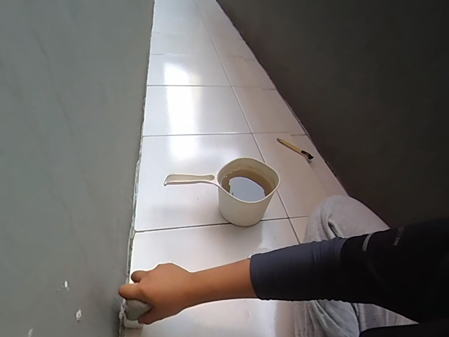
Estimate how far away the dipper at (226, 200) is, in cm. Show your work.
Opposite edges: (168, 174), (259, 221)
Real size ≈ 26.9 cm
Size in the image = √((259 − 168)² + (221 − 174)²) = 102 px
Focal length ≈ 260 px
Depth = focal length × real size / size in the image = 260 × 26.9 / 102 = 68.6 cm
